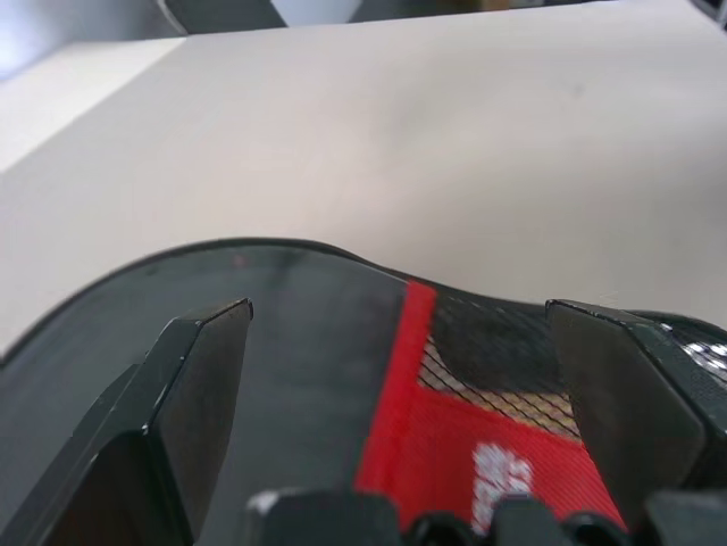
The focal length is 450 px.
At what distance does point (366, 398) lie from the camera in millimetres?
166

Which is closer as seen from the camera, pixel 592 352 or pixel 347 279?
pixel 592 352

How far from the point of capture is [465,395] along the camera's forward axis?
16.4cm

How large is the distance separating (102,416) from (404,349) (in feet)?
0.426

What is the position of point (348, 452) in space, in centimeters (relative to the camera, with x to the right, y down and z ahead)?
(-0.5, 5.9, 15.2)

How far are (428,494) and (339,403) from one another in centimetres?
4.4

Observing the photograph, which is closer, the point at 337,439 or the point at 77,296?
the point at 337,439

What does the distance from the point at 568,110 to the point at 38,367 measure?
13.57 inches

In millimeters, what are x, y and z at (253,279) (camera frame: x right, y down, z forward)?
(-53, 2, 218)

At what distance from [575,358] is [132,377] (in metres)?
0.082

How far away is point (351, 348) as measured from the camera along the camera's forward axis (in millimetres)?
183

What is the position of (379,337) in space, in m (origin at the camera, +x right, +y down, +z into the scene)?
(0.006, 0.025, 0.186)

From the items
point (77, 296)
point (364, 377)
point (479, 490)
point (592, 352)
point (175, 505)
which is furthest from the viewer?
point (77, 296)

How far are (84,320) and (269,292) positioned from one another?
89 mm

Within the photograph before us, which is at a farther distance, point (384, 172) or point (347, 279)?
point (384, 172)

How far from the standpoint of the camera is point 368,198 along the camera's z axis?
0.888 ft

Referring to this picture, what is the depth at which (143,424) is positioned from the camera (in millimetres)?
60

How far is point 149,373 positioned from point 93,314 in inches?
6.85

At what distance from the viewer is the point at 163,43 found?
1.843 ft

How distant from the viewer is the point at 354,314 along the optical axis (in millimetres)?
196

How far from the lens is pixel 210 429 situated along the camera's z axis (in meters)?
0.078

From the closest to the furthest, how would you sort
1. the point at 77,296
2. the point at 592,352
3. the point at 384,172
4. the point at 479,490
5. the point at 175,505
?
the point at 175,505 < the point at 592,352 < the point at 479,490 < the point at 77,296 < the point at 384,172

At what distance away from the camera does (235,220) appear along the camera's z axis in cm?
27.1
